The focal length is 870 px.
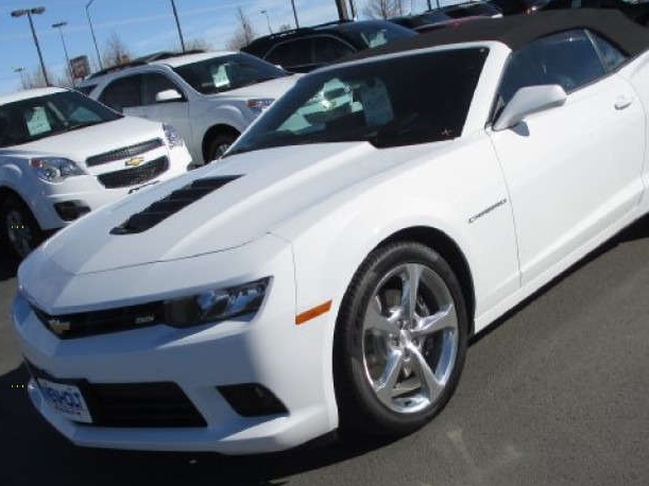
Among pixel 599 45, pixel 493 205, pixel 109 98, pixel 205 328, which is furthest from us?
pixel 109 98

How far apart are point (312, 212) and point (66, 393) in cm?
116

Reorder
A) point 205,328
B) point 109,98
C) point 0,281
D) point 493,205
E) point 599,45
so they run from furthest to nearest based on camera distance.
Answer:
point 109,98, point 0,281, point 599,45, point 493,205, point 205,328

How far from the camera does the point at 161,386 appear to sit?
2997mm

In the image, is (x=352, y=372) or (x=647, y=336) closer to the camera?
(x=352, y=372)

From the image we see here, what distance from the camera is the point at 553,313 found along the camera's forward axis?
4.36 m

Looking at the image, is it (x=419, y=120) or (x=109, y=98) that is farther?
(x=109, y=98)

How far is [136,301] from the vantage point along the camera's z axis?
3054 mm

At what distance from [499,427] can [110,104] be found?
33.3ft

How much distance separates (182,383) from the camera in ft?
9.67

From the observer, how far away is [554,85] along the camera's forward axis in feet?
12.9

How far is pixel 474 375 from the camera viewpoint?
151 inches

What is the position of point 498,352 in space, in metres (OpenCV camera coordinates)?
(0.81, 0.51, 4.02)

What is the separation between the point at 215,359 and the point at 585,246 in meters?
2.24

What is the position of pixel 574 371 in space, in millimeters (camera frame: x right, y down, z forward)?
(1061, 549, 3664)

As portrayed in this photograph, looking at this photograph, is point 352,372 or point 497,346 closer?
point 352,372

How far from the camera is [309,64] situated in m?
14.3

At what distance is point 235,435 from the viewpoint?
9.68ft

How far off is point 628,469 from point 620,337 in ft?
3.82

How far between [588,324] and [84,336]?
7.69 feet

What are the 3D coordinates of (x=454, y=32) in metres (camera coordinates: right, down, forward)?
(0.71, -1.16, 4.79)

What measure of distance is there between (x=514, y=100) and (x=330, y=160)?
0.86 m

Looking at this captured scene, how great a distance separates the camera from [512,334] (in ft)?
13.8
